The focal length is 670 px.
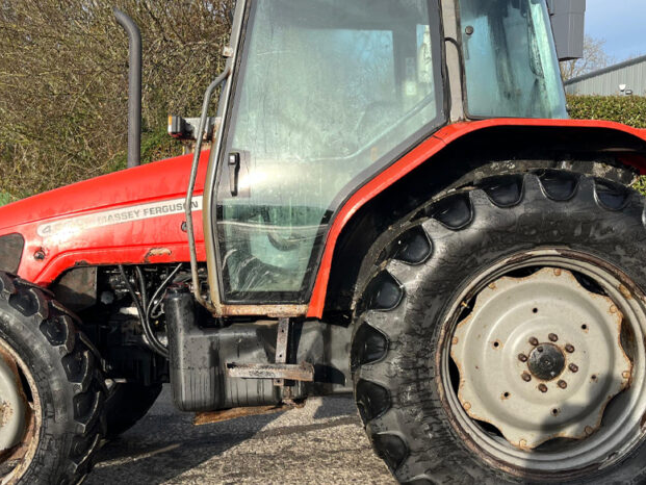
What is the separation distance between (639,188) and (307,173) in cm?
629

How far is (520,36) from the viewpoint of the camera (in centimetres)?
291

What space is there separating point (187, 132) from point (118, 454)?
5.72ft

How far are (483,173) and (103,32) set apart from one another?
25.3 ft

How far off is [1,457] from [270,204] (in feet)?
4.92

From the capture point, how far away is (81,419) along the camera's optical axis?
8.31ft

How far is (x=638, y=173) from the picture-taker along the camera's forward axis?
312 cm

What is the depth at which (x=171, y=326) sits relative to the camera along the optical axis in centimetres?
271

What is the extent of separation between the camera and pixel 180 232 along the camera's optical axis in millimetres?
2917

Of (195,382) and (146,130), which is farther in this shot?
(146,130)

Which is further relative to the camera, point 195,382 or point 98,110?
point 98,110

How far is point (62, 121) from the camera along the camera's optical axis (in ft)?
32.4

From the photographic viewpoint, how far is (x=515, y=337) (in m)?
2.57

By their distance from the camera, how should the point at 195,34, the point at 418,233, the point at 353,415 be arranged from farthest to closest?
the point at 195,34 > the point at 353,415 > the point at 418,233

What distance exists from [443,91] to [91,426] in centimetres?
189

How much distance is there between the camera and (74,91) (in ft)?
30.9

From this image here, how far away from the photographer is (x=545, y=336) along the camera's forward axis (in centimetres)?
257

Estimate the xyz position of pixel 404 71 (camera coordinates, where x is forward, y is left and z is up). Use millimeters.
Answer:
(2654, -319, 674)

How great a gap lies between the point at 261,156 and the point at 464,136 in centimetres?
80

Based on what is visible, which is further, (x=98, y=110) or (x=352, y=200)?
(x=98, y=110)

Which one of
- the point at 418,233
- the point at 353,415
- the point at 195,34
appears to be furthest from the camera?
the point at 195,34

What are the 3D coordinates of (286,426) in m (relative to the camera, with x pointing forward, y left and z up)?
(3.90, 0.21, -1.07)

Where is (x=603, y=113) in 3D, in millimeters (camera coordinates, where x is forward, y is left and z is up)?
(8309, -3407, 1561)
